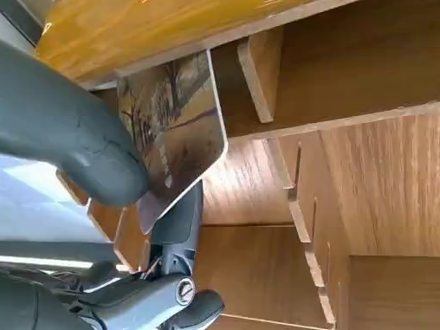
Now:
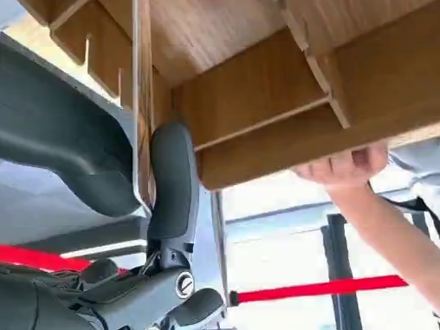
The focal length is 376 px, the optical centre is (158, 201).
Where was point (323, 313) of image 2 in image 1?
out of view
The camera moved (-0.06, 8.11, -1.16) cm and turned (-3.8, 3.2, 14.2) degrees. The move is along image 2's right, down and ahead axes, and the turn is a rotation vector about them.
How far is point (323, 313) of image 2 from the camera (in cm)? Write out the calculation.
Same point in image 1: out of view, so can't triangulate
Estimated depth ≈ 313.1 cm
